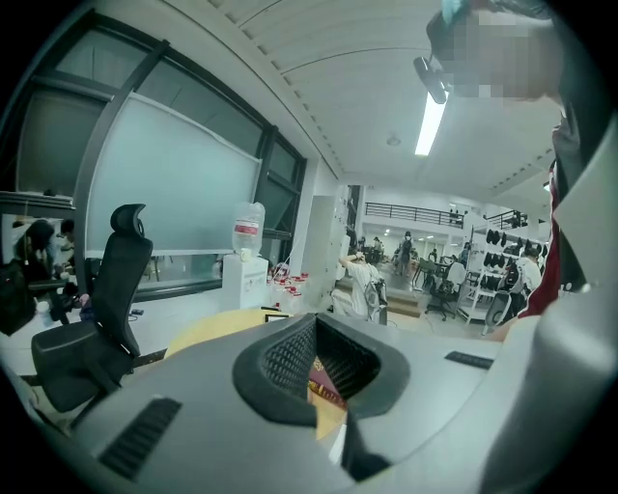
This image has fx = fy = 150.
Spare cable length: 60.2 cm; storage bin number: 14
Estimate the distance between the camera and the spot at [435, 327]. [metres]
2.26
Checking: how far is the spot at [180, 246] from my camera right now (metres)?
1.09
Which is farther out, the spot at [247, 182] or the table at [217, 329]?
spot at [247, 182]
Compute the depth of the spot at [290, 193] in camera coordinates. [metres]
2.41
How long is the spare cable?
The spare cable is 60.2 cm long.
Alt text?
A fisheye view of a busy indoor workspace with an office chair, a water dispenser and people in the background.
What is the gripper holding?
unclear, maybe a dark red item
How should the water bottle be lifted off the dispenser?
Grip it firmly with both hands and keep it steady, tipping it upright quickly so any water left doesn't spill.
